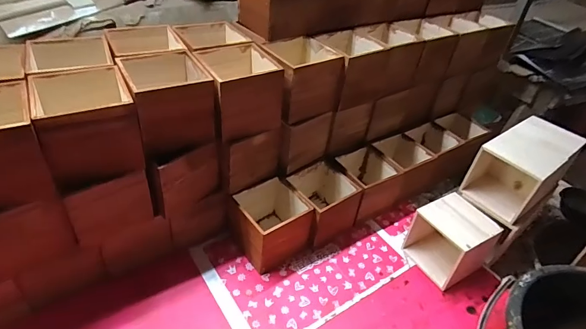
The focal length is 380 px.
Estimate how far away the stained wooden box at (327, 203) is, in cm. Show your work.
Edge pixels: (315, 163), (343, 231)
Physical size ≈ 16.8 cm
Size in pixels = sqrt((343 - 315)^2 + (231 - 163)^2) = 74 px
Depth = focal length * physical size / size in pixels = 380 * 16.8 / 74 = 86.3 cm
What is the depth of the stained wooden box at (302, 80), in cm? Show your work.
Edge pixels: (297, 37), (323, 114)
Physical size ≈ 16.8 cm
Size in pixels = sqrt((323 - 297)^2 + (114 - 37)^2) = 81 px
Depth = focal length * physical size / size in pixels = 380 * 16.8 / 81 = 78.8 cm
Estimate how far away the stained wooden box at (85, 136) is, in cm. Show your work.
Edge pixels: (71, 70), (105, 181)
Physical size ≈ 18.2 cm
Size in pixels = sqrt((105 - 71)^2 + (181 - 70)^2) = 116 px
Depth = focal length * physical size / size in pixels = 380 * 18.2 / 116 = 59.6 cm
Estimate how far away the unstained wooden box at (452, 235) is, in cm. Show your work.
Edge pixels: (419, 268), (478, 209)
Physical size ≈ 18.1 cm
Size in pixels = sqrt((478 - 419)^2 + (268 - 209)^2) = 83 px
Depth = focal length * physical size / size in pixels = 380 * 18.1 / 83 = 82.9 cm
